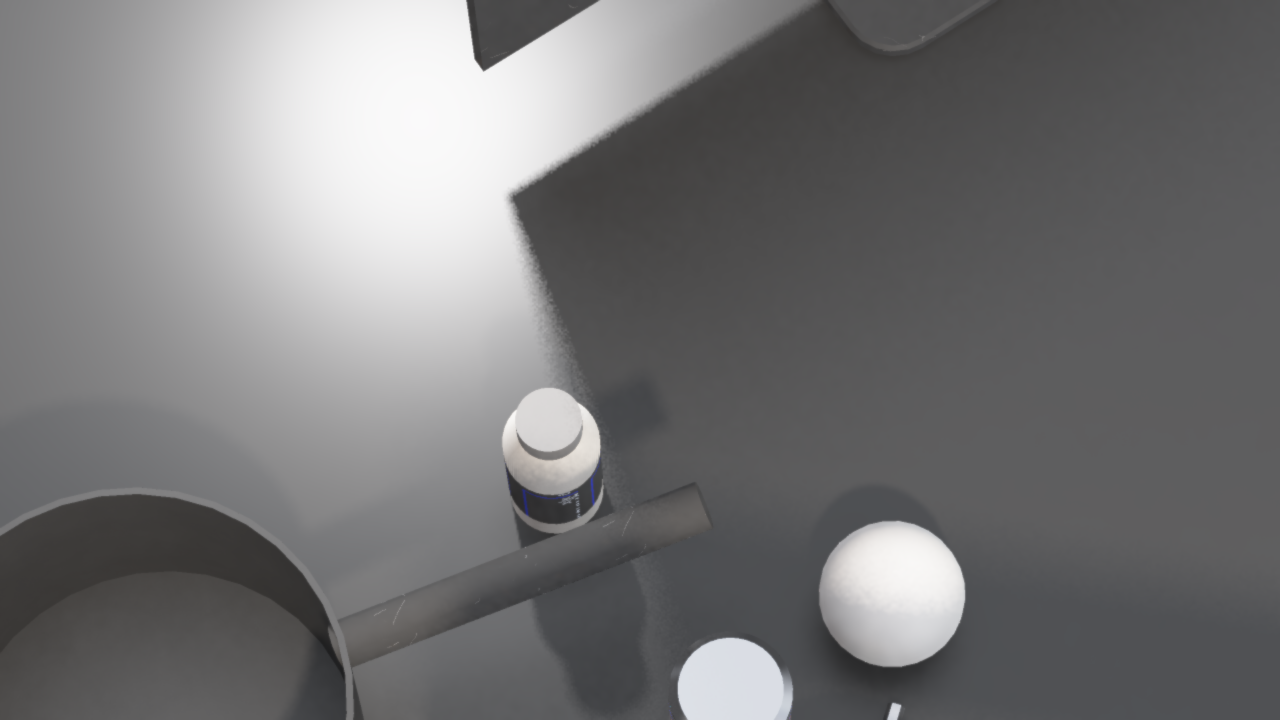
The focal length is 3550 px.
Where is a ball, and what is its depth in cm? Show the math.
Location: (891, 594)
Endpoints: (819, 594), (964, 594)
Size in the image = 964 - 819 = 145 px
Actual size ≈ 6.6 cm
Depth = focal length × actual size / size in the image = 3550 × 6.6 / 145 = 161.6 cm
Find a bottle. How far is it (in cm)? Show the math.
Location: (553, 461)
Endpoints: (505, 466), (600, 454)
Size in the image = √((600 - 505)² + (466 - 454)²) = 96 px
Actual size ≈ 4.3 cm
Depth = focal length × actual size / size in the image = 3550 × 4.3 / 96 = 159.0 cm
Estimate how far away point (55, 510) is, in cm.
156.3
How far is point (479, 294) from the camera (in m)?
1.715
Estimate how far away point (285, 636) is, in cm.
165.4
